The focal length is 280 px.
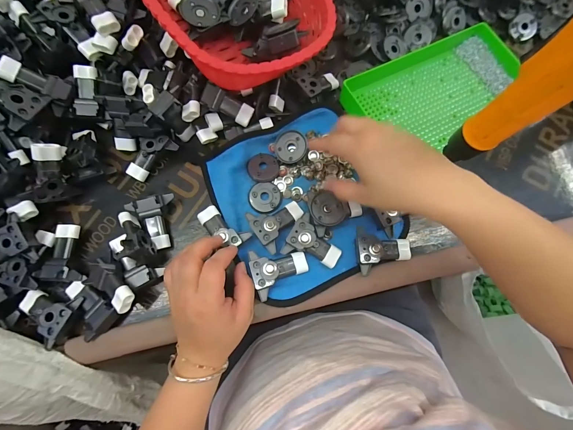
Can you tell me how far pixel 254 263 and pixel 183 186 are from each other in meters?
0.143

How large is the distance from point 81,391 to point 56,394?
0.071 feet

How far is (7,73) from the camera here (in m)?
0.302

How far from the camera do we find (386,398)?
9.98 inches

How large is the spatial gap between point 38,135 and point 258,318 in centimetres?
32.8

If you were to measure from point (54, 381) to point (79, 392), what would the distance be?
2.8cm

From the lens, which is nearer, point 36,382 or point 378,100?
point 36,382

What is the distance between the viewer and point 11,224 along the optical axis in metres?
0.300

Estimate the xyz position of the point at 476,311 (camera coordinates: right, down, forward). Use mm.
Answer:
(359, 183, 528)

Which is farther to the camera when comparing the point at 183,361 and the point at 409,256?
the point at 409,256

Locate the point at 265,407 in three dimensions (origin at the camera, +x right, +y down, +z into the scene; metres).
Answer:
(-0.022, 0.201, 0.289)

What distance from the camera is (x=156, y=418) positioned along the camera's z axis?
0.867 ft

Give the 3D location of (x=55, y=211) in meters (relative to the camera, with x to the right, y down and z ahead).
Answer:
(-0.291, -0.004, 0.350)

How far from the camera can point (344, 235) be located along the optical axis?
346 mm

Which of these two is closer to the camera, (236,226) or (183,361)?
(183,361)

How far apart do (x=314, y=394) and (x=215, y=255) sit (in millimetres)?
170

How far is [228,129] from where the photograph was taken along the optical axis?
36.6 cm

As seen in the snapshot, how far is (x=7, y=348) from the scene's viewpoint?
0.917 feet

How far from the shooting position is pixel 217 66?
10.33 inches

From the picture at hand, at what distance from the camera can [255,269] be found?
310mm
